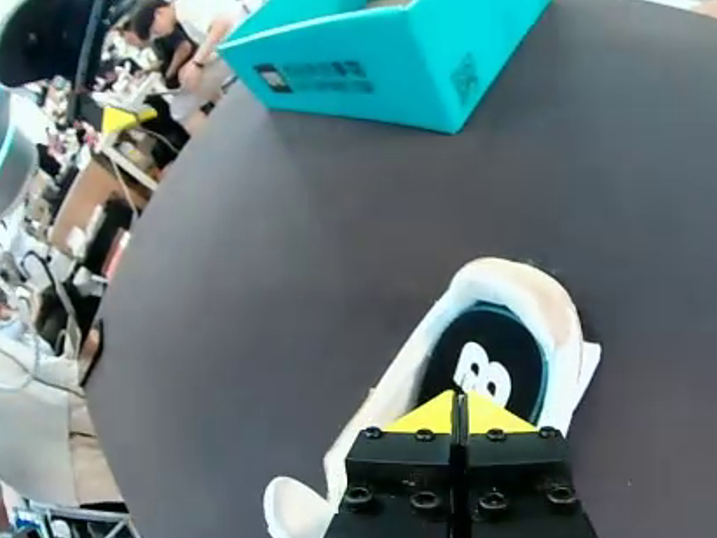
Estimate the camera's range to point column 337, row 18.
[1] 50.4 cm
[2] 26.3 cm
[2] 26.3 cm
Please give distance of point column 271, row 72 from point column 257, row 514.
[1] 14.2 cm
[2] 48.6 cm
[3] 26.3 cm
[2] 48.6 cm
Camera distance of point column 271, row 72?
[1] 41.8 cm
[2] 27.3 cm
[1] 41.8 cm
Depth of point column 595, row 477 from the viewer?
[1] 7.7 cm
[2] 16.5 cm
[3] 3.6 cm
[2] 16.5 cm
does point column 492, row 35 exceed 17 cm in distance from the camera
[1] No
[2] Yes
[2] Yes
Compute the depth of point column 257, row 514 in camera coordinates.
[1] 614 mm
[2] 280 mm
[2] 280 mm
